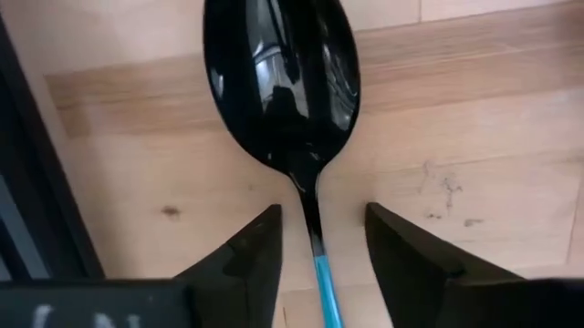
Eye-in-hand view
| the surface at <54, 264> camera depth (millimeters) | 88 |
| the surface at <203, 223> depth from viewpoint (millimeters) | 104 |
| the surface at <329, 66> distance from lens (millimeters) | 81 |
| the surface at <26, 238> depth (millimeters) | 83 |
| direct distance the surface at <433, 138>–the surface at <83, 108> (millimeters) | 109 |
